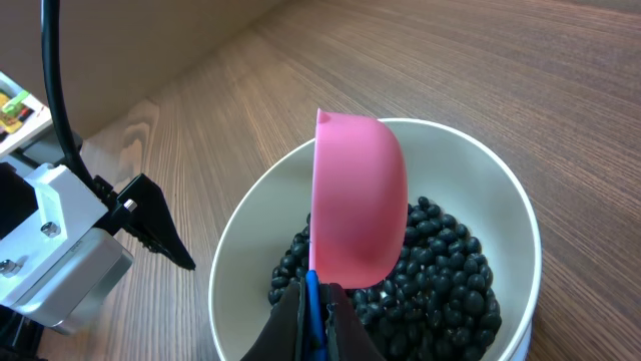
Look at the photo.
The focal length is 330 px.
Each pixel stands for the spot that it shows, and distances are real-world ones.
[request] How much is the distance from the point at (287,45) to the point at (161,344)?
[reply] ~20.3 inches
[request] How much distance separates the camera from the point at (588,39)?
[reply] Its depth is about 12.0 inches.
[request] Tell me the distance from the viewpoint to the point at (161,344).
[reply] Depth: 12.2 inches.
